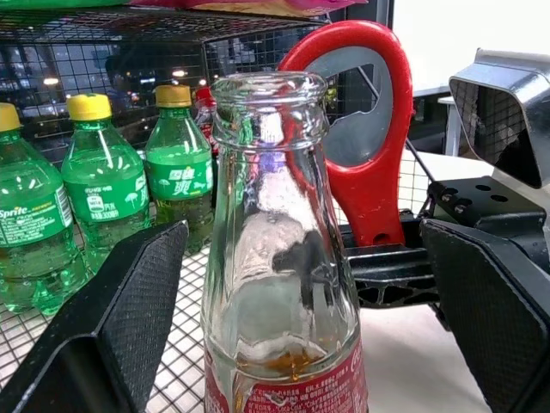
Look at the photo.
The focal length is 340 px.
Using clock directions with 12 straight ahead, is the cap at column 90, row 107 nearer 9 o'clock or 3 o'clock for someone in front of the camera facing it?
(1) 3 o'clock
(2) 9 o'clock
-> 1
If the cola bottle at column 273, row 135 drifted to the right in the image and the cap at column 90, row 107 didn't move, would the two get closer horizontally?
(1) yes
(2) no
-> 2
